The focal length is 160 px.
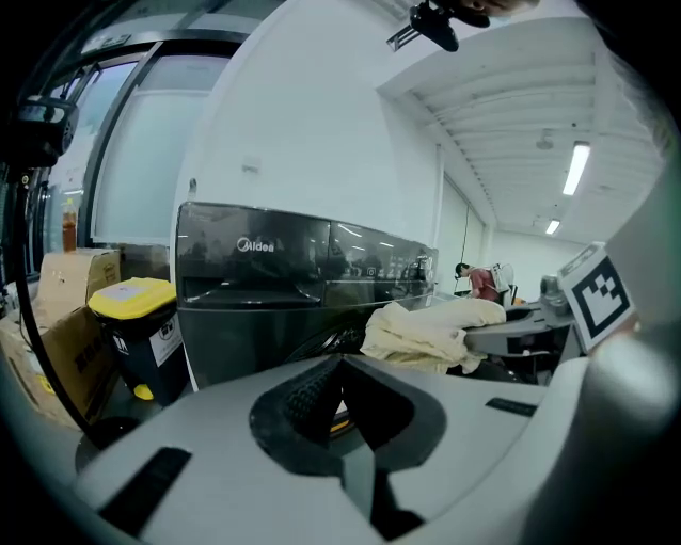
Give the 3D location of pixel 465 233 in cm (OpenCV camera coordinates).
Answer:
(255.0, -80.8, 274.7)

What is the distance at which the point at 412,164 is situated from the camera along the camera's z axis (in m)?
1.377

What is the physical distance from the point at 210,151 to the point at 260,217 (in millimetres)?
917

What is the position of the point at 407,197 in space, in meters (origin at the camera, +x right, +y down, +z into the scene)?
(0.643, -0.722, 1.407)

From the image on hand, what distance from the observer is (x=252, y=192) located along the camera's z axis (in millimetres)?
768

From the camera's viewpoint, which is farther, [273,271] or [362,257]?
[362,257]

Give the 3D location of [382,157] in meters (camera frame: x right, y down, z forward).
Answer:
(0.358, -0.978, 1.170)

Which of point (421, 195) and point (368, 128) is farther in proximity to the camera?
point (421, 195)

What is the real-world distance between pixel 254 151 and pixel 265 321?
0.982 metres

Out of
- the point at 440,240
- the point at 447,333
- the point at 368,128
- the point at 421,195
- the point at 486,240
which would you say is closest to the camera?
the point at 447,333

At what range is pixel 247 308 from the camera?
0.194 m

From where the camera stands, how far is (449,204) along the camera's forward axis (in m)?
2.177

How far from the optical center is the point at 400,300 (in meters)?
0.350

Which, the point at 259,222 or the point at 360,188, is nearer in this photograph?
the point at 259,222

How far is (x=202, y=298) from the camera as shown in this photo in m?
0.167

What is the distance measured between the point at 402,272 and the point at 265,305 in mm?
274

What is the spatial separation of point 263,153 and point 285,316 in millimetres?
982

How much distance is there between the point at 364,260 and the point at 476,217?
176.95 inches

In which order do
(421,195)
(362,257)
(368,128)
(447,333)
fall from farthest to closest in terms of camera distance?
(421,195) > (368,128) > (362,257) > (447,333)

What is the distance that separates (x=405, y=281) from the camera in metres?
0.345

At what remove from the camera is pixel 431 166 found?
5.158ft

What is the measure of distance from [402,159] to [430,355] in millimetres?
1708

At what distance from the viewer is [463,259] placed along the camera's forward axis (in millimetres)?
2901
